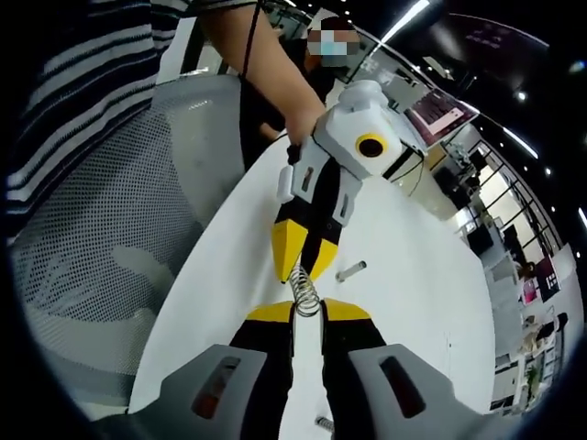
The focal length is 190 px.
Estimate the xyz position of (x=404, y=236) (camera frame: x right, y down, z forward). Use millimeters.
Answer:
(272, 46, 457)

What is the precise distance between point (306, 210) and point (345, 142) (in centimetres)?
7.2

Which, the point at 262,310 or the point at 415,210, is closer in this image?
the point at 262,310

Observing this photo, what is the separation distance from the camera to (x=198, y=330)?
17.0cm

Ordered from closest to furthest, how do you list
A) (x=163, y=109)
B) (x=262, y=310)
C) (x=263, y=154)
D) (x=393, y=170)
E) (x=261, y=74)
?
(x=262, y=310), (x=163, y=109), (x=261, y=74), (x=263, y=154), (x=393, y=170)

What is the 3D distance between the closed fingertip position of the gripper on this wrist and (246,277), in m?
0.134

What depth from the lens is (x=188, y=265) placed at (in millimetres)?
209

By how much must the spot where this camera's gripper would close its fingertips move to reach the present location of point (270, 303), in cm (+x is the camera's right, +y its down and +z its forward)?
(-4.3, 4.6, 10.2)

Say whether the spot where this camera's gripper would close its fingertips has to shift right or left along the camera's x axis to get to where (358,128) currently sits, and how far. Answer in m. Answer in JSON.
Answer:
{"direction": "right", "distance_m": 0.047}

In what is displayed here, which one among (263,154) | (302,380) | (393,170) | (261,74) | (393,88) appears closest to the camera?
(302,380)

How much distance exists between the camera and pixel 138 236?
16.6 cm

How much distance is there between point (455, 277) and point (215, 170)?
2.405 ft

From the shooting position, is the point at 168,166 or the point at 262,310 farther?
the point at 168,166

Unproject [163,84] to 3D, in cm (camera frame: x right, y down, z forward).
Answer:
(-14.6, -14.2, 13.0)

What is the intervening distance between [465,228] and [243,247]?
531.0 cm

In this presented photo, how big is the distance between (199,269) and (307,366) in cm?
18.2

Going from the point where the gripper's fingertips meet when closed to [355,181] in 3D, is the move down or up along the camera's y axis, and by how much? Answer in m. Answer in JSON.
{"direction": "up", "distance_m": 0.102}

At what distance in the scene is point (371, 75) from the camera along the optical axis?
3.980 meters

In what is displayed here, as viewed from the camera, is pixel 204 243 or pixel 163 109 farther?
pixel 204 243

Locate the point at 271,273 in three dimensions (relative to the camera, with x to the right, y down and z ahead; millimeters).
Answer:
(-39, 75, 254)

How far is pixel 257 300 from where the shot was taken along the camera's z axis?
223 millimetres

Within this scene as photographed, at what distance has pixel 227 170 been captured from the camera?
297 mm

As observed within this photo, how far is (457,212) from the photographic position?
12.602ft

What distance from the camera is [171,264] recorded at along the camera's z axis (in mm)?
221

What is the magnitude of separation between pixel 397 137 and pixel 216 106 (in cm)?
22.7

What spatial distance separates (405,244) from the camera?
1.438 feet

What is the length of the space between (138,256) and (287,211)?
188mm
